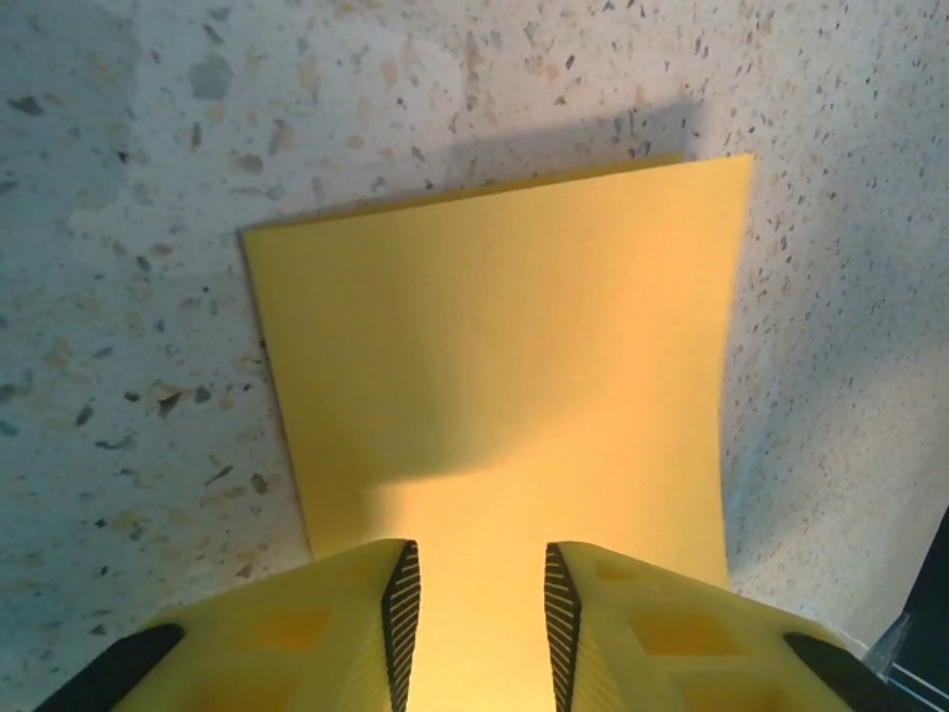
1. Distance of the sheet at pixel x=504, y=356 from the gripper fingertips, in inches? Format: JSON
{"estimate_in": 1.4}
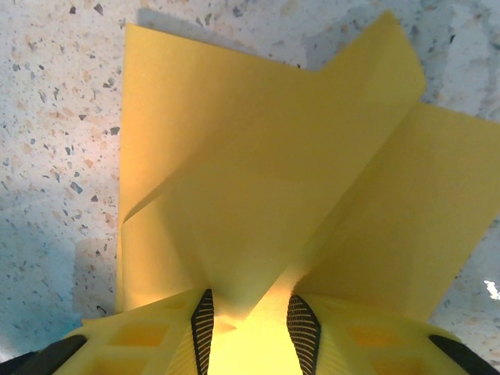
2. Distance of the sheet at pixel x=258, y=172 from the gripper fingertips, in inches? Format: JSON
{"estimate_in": 1.6}
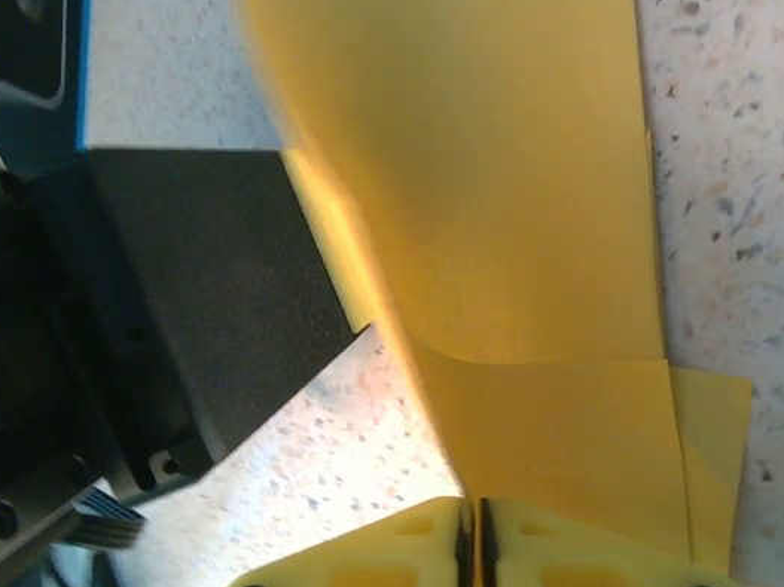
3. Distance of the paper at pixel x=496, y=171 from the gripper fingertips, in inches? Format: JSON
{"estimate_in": 2.5}
